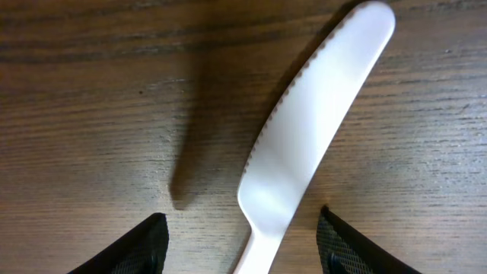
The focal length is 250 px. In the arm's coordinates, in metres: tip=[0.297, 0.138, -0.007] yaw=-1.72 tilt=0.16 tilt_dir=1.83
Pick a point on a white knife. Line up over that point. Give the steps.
White knife: at (310, 110)
Spot straight below the gripper: (242, 219)
Offset right in the picture ≈ 0.019 m
Offset up in the picture ≈ 0.047 m
Picture right, in the arm's axes = (cos(yaw), sin(yaw)) = (cos(-1.72), sin(-1.72)) = (-0.149, -0.989)
Picture up, in the arm's axes = (-sin(yaw), cos(yaw)) = (0.989, -0.149)
Move = offset right × picture right + offset up × picture up = 0.019 × (-0.149, -0.989) + 0.047 × (0.989, -0.149) = (0.044, -0.026) m
Target = tip + move = (0.297, 0.138) + (0.044, -0.026) = (0.341, 0.112) m
Distance to move = √(0.044² + (-0.026)²) = 0.051 m
Lined up before the move (within 0.02 m)? 0.051 ≥ 0.02, so no
